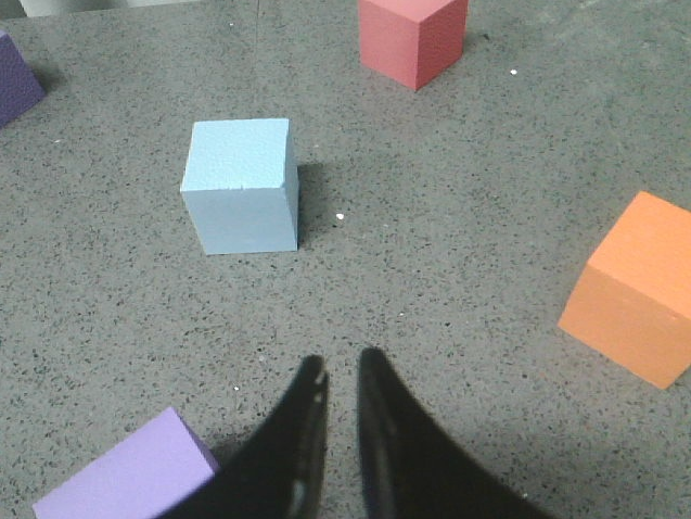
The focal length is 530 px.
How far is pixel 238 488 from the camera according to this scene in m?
0.069

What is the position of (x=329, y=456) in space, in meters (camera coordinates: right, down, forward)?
(-0.008, 0.098, 0.269)

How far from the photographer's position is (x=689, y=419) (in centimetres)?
26.9

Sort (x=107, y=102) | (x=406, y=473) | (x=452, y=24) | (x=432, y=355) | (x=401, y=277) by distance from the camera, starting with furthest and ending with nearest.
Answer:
(x=107, y=102) → (x=452, y=24) → (x=401, y=277) → (x=432, y=355) → (x=406, y=473)

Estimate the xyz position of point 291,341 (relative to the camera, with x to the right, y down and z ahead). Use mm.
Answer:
(-31, 47, 307)

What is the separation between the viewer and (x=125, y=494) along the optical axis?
0.206m

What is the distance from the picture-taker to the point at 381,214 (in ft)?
1.175

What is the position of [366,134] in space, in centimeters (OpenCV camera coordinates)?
(1.6, -9.6, 40.6)

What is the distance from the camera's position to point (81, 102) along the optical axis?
44.7 cm

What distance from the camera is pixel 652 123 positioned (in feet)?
1.290

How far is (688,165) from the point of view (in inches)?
14.47

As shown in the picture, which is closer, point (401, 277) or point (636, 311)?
point (636, 311)

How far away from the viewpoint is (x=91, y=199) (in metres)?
0.382

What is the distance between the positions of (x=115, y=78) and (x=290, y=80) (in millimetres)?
155

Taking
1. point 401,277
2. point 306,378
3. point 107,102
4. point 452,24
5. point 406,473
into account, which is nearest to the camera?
point 406,473

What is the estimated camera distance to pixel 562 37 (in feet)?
1.514

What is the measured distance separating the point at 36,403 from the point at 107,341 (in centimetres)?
4.7

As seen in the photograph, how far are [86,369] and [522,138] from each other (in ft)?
1.071

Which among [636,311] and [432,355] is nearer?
[636,311]

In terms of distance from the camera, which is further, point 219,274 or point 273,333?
point 219,274

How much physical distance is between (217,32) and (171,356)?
1.087 ft

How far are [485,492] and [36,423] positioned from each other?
292 mm

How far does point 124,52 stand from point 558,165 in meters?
0.389
